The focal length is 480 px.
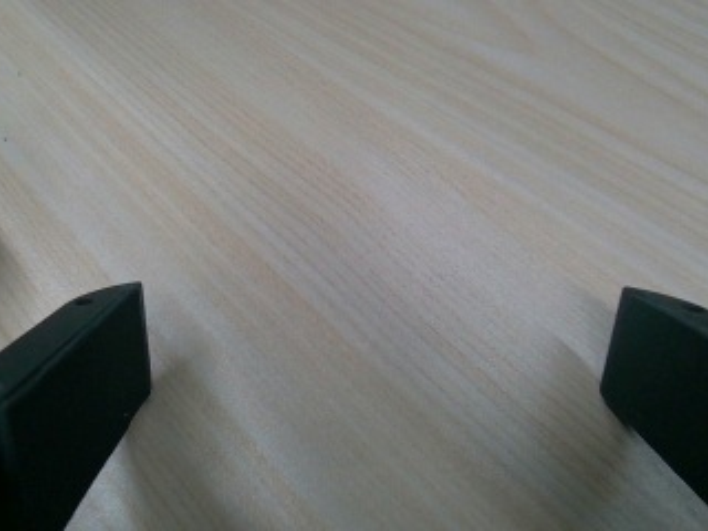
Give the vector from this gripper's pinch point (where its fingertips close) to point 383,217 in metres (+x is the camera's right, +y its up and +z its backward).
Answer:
(0.005, 0.018, -0.005)

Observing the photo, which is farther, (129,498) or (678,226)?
(678,226)

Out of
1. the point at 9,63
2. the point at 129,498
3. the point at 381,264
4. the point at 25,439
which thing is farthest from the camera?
the point at 9,63

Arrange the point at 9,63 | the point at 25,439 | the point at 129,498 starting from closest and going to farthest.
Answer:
1. the point at 25,439
2. the point at 129,498
3. the point at 9,63

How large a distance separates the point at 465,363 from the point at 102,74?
0.127m

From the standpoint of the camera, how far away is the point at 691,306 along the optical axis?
79 mm

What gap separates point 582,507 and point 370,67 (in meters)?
0.120

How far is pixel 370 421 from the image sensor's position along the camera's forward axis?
3.77 inches

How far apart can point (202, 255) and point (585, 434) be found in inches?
3.51

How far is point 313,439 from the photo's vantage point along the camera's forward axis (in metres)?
0.094

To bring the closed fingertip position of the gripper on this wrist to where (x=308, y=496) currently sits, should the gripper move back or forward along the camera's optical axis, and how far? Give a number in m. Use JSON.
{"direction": "back", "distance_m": 0.024}

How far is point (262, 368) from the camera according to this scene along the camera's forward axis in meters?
0.099

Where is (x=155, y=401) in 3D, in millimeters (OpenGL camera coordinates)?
(-40, -27, -95)

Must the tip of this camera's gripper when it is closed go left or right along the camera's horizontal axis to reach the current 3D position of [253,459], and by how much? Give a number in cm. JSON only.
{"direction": "left", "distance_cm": 2.2}

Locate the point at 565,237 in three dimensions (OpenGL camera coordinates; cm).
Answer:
(5.0, 0.7, -11.8)

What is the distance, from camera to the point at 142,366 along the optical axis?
8.0 cm

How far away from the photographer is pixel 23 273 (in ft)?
0.344

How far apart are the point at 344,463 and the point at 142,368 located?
0.136ft

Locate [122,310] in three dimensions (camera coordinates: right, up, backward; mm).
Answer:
(-35, -7, -71)

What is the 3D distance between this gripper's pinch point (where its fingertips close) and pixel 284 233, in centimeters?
2.4

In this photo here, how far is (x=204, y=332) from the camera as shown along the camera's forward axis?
102 millimetres

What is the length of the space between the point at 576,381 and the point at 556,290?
0.021m

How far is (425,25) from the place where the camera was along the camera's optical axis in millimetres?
150

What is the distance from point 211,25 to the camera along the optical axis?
146 mm

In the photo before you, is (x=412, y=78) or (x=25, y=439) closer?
(x=25, y=439)

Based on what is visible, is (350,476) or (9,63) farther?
(9,63)

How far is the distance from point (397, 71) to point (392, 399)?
0.094 meters
